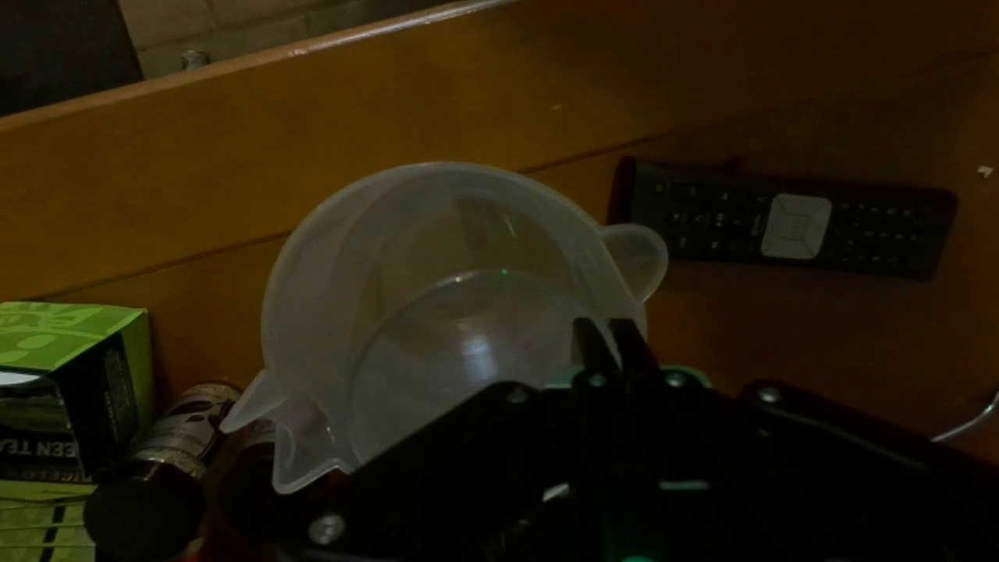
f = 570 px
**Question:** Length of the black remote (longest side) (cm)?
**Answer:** 18.6

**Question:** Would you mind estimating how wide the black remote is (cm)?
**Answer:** 4.4

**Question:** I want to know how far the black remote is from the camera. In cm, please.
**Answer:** 29.7

